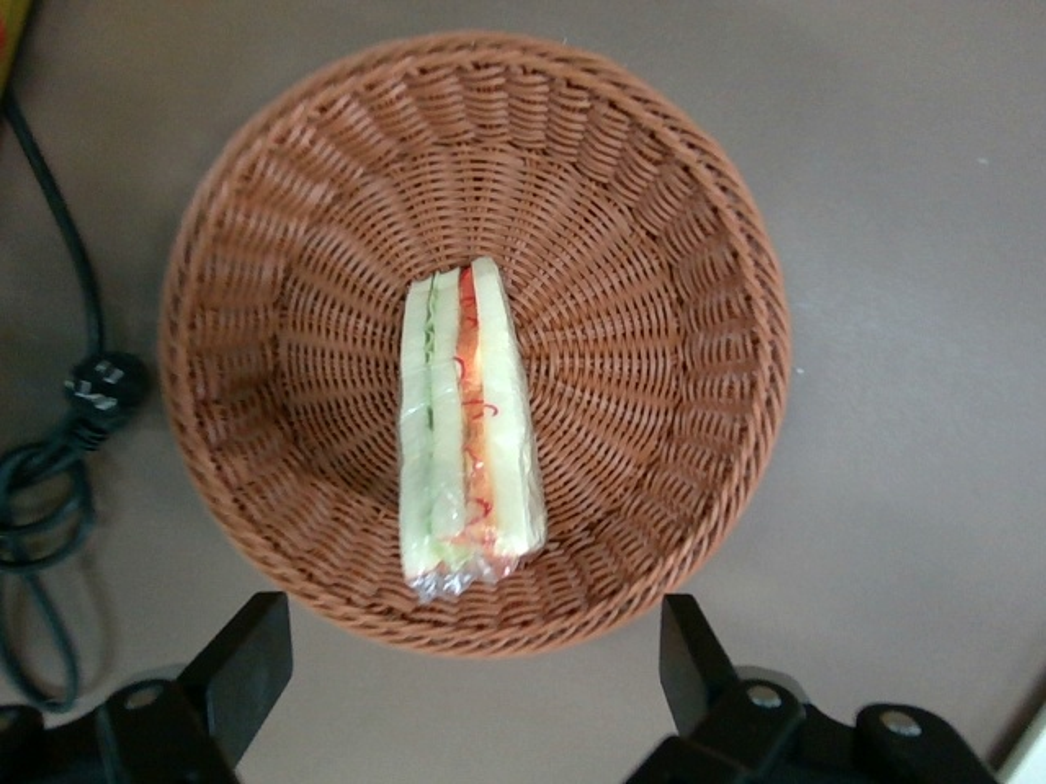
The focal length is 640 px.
Operator: what is distance between the sandwich located at (466,441) and the basket located at (654,245)
In cm, please. Tell me briefly.
Robot: The distance is about 15.1 centimeters.
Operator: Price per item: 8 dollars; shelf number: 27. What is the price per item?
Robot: The price per item is 8 dollars.
Operator: Guess how far the basket located at (654,245) is from the lens. In cm, please. Tell me briefly.
Robot: About 32.5 centimeters from the camera.
Operator: Before I do anything, I need to know how wide the basket located at (654,245) is. In cm, please. Tell me briefly.
Robot: About 28.8 centimeters across.
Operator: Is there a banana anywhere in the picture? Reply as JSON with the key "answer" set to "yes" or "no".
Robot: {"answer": "no"}
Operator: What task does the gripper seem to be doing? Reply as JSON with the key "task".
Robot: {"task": "picking up a wrapped sandwich from a basket, or having just placed it there"}
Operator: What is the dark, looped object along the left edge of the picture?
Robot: It is a dark power cord with a black plug.
